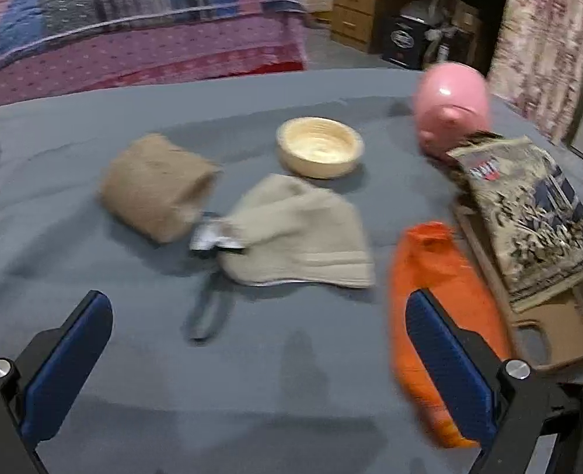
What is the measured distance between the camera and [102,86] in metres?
0.855

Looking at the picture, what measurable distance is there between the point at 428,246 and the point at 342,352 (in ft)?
0.282

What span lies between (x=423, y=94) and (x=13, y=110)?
414 mm

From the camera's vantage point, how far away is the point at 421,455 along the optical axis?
0.434 ft

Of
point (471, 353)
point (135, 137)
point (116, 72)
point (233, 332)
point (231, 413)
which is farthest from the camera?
point (116, 72)

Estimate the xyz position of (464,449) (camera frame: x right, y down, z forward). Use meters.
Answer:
(0.082, 0.100, 0.132)

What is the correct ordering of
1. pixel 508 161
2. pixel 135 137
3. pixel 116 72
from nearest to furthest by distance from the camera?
1. pixel 508 161
2. pixel 135 137
3. pixel 116 72

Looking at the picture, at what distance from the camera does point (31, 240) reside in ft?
0.612

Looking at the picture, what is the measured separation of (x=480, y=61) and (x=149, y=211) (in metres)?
1.972

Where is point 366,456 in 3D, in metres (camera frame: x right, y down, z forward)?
(0.034, 0.095, 0.132)

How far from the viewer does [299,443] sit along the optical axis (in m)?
0.136

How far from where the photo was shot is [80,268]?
183 millimetres

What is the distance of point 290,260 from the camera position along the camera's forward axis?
0.194 m

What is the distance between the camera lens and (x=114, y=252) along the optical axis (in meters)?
0.194

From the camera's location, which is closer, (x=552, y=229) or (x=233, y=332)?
(x=233, y=332)

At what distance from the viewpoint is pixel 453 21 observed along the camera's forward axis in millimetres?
1626

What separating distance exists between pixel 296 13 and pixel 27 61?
87.0 cm

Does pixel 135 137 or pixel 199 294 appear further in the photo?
pixel 135 137

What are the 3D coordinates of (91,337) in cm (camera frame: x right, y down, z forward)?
(-5.6, 3.1, 9.0)

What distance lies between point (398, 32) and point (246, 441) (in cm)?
234.0

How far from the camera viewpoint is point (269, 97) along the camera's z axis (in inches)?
13.02

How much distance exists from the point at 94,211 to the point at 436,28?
222.3 centimetres

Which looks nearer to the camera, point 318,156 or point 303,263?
point 303,263
